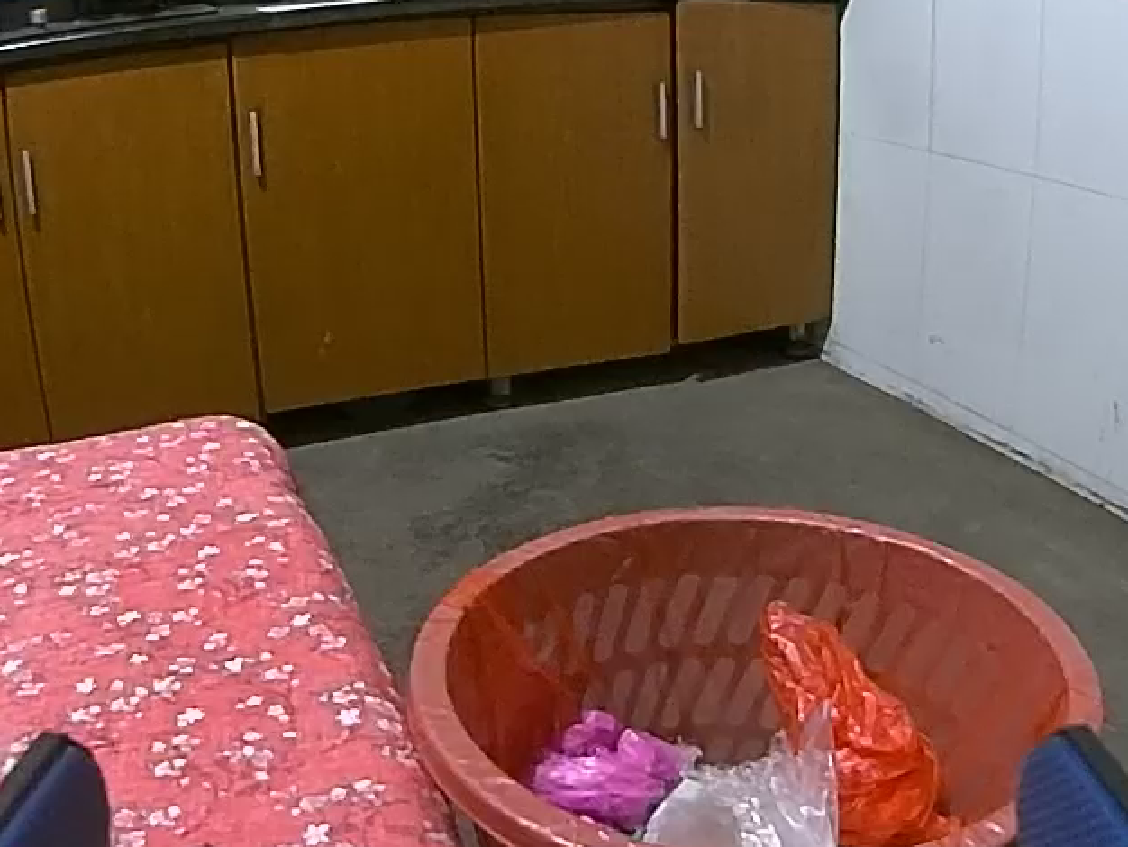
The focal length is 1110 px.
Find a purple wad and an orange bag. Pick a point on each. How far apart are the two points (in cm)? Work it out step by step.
Purple wad: at (611, 761), depth ≈ 50.4 cm
Orange bag: at (864, 725), depth ≈ 48.8 cm
Gap in the image plane ≈ 11.7 cm
Depth gap = 50.4 − 48.8 = 1.6 cm
Total distance = √(gap in the image plane² + depth gap²) = √(11.7² + 1.6²) = 11.8 cm
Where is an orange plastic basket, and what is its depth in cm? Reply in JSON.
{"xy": [1008, 671], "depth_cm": 47.1}
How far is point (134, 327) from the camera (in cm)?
175.8
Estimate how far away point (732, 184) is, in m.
2.08
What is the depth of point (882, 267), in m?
2.07
